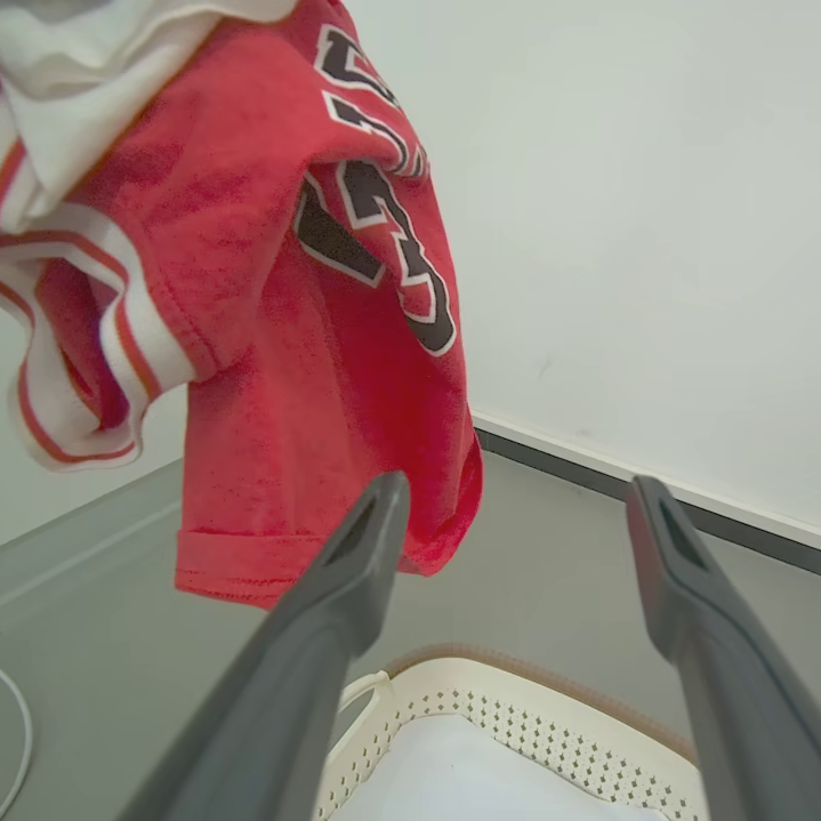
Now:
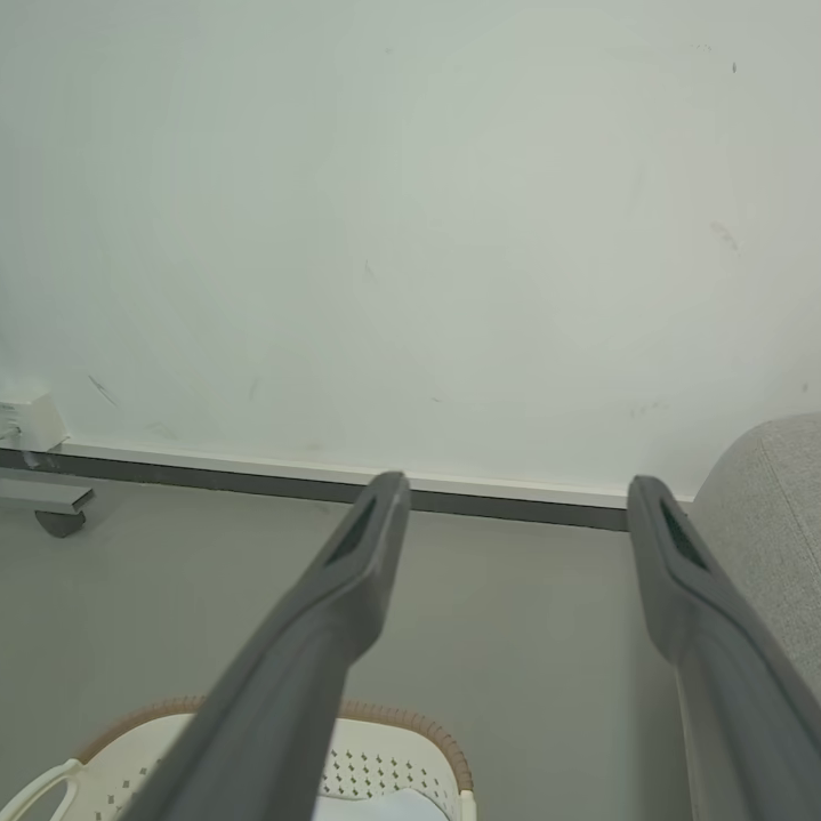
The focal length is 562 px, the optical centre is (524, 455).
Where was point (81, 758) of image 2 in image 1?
[389, 673]
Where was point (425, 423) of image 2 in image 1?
[714, 437]
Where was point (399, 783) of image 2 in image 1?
[649, 802]
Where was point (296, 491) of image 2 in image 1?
[566, 474]
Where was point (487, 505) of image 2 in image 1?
[757, 536]
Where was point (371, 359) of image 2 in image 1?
[677, 363]
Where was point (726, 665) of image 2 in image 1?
on the gripper
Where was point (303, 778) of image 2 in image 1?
on the gripper
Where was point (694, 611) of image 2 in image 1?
on the gripper
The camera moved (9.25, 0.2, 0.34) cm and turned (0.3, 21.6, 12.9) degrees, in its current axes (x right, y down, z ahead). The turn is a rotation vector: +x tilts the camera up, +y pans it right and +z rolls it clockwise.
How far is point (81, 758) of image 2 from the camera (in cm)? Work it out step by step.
In image 1: (389, 673)
Lens distortion: too large to triangulate
Estimated depth: about 39.2 cm
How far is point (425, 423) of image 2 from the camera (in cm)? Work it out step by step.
In image 1: (714, 437)
Lens distortion: small
With the camera's turn undone = (714, 437) rotated by (-0.3, -21.6, -12.9) degrees = (489, 424)
Parallax in x = 489 - 425 = 64 px
Pixels from centre = 489 - 524 = -35 px
Depth = (focal length * move right - pixels from centre * move ahead) / parallax = (562 * 9.25 - (-35) * 0.34) / 64 = (5198.5 - (-11.9)) / 64 = 5210.4 / 64 = 81.4 cm
